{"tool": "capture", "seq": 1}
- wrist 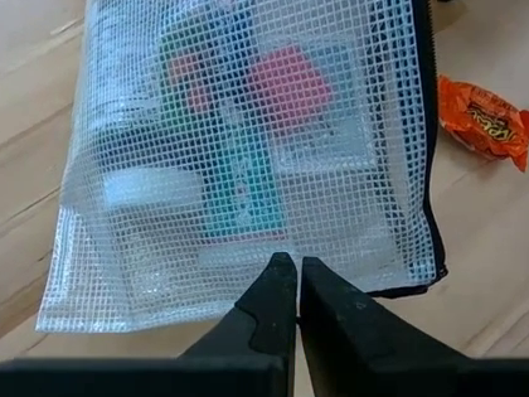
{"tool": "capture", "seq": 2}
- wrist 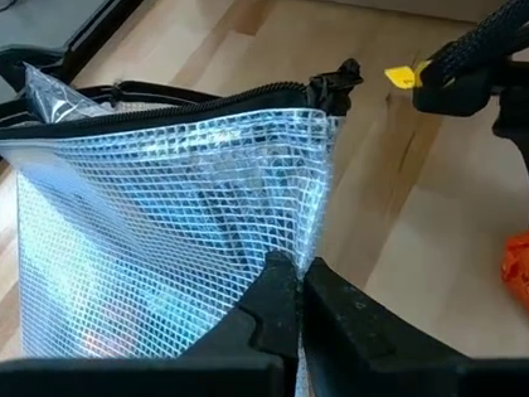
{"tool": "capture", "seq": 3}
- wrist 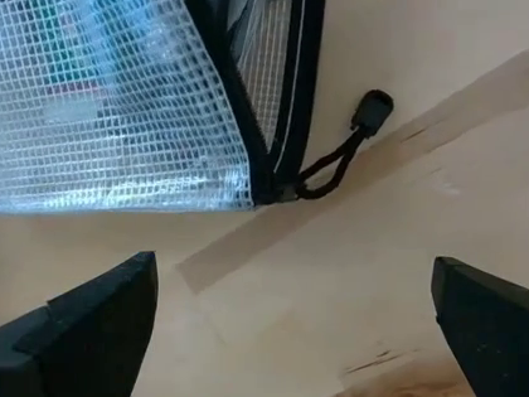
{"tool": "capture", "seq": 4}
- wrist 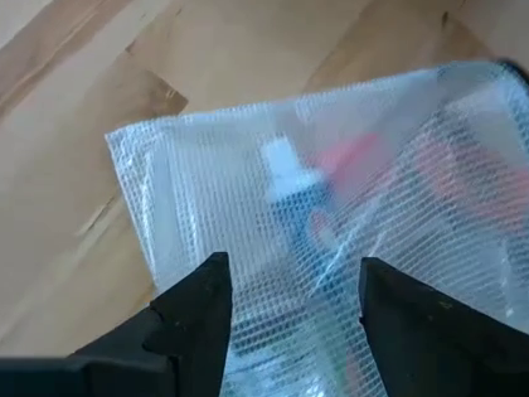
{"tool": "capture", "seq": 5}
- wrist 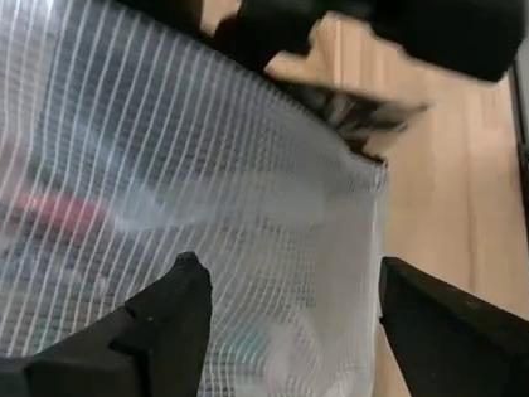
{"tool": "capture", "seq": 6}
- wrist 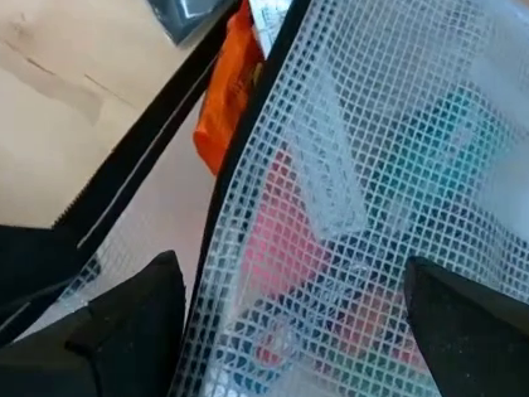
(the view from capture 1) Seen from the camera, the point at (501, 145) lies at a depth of 275 mm.
